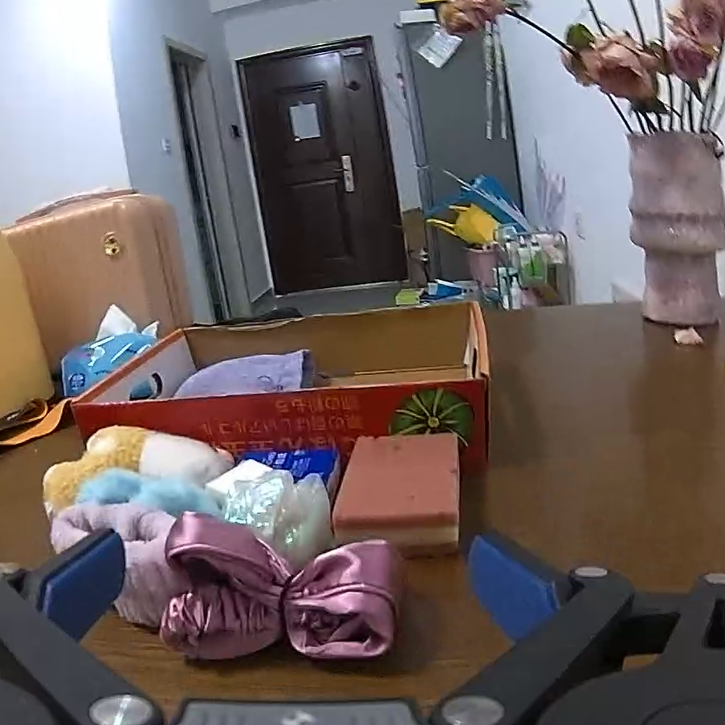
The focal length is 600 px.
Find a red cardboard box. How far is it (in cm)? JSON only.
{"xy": [299, 416], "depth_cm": 42.5}
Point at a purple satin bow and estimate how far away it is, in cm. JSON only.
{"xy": [283, 596], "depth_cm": 26.7}
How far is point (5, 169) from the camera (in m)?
2.93
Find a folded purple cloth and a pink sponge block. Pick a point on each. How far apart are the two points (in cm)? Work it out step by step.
Folded purple cloth: at (246, 372), depth ≈ 60.8 cm
Pink sponge block: at (398, 487), depth ≈ 34.8 cm
Difference across the image ≈ 13.8 cm
Depth difference = 60.8 - 34.8 = 26.0 cm
Total distance = √(difference across the image² + depth difference²) = √(13.8² + 26.0²) = 29.4 cm
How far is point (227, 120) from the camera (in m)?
4.42
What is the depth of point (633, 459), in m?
0.38
